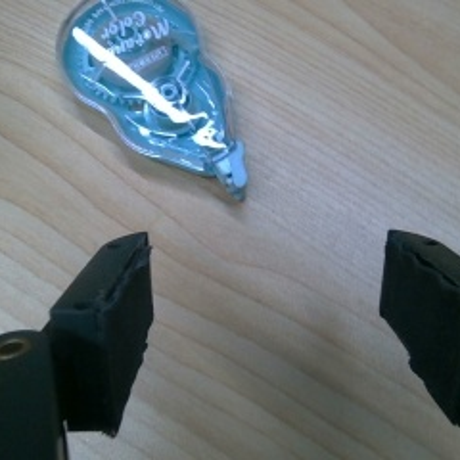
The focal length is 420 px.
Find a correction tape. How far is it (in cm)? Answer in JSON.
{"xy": [142, 75], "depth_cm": 14.0}
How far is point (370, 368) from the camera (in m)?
0.12
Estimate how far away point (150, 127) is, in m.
0.14
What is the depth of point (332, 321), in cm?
12.8
